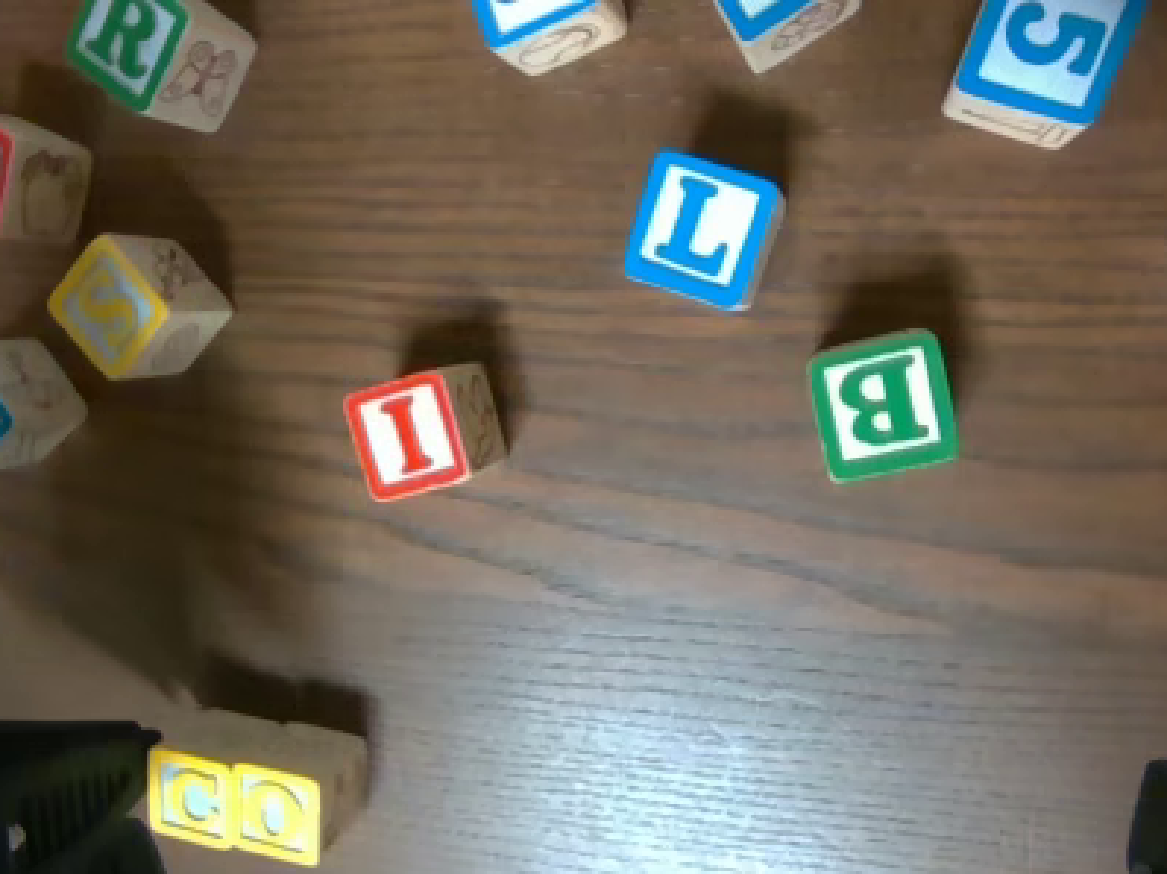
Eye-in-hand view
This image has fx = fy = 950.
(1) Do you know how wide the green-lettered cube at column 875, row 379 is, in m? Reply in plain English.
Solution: The breadth of the green-lettered cube at column 875, row 379 is about 0.03 metres.
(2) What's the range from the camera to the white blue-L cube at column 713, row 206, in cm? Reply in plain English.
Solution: Seen from the camera, the white blue-L cube at column 713, row 206 lies at a depth of 22 centimetres.
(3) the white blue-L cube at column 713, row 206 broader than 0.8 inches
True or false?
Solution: true
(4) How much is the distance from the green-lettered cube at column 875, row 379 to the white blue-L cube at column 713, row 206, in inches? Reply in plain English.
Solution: The actual distance between the green-lettered cube at column 875, row 379 and the white blue-L cube at column 713, row 206 is close to 2 inches.
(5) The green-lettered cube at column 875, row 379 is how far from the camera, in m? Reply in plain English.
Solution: The green-lettered cube at column 875, row 379 is at a depth of 0.22 metres.
